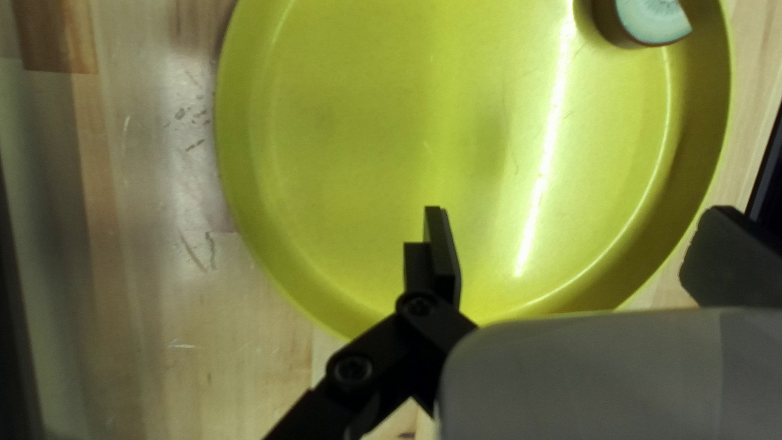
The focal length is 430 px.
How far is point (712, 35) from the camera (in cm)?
20.6
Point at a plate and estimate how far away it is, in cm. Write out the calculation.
Pixel: (350, 123)
Opposite edges: (219, 169), (713, 169)
Size in the image = 713 - 219 = 494 px
Real size: about 25.0 cm
Depth = focal length * real size / size in the image = 430 * 25.0 / 494 = 21.8 cm
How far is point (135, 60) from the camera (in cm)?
21.0
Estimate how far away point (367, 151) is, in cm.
22.9
